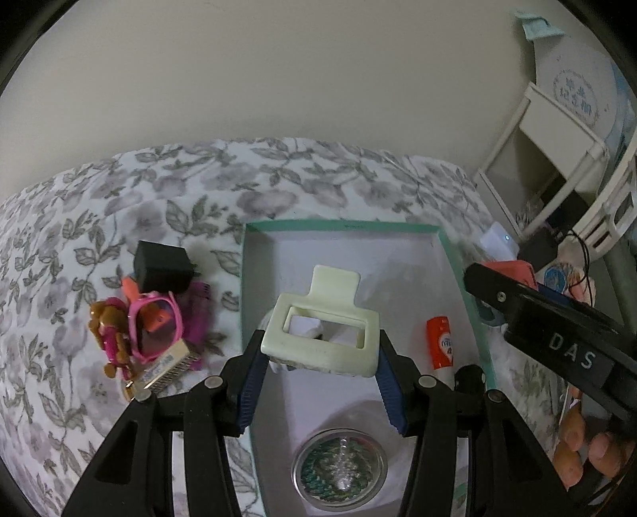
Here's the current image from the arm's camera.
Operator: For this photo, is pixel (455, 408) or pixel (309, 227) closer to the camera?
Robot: pixel (455, 408)
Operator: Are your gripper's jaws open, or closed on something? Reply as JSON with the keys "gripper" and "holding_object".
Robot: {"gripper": "closed", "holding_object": true}
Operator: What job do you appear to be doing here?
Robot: Moving small items into or out of a tray
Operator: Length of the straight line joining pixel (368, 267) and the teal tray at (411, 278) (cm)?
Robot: 5.3
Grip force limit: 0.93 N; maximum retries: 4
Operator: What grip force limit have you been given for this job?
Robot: 0.93 N
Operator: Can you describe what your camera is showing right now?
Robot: Black gripper jaws hold a pale, cream-coloured clip-like object above a green-rimmed white tray on a floral-patterned cloth, with assorted small items to the left and a second black arm marked DAS on the right.
